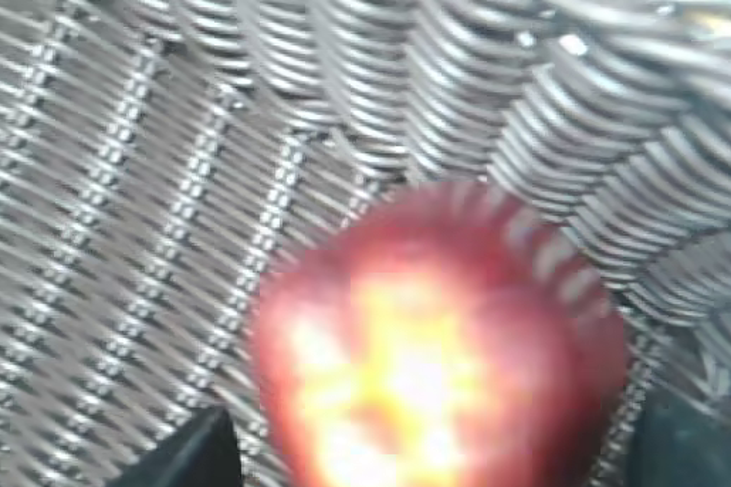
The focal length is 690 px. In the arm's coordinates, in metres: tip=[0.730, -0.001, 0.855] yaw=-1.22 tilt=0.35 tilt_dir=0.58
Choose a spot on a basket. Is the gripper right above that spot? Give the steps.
Basket: at (144, 212)
Where the gripper would land: (437, 461)
Offset right in the picture ≈ -0.083 m
Offset up in the picture ≈ 0.047 m
Picture right, in the arm's axes = (cos(yaw), sin(yaw)) = (cos(-1.22), sin(-1.22)) = (0.344, -0.939)
Picture up, in the arm's axes = (-sin(yaw), cos(yaw)) = (0.939, 0.344)
Move = offset right · picture right + offset up · picture up = -0.083 · (0.344, -0.939) + 0.047 · (0.939, 0.344) = (0.016, 0.094) m
Goal = tip + move = (0.730, -0.001) + (0.016, 0.094) = (0.746, 0.093) m
Length of the move = √(0.016² + 0.094²) = 0.095 m
Lined up (within 0.02 m)? 0.095 ≥ 0.02, so no
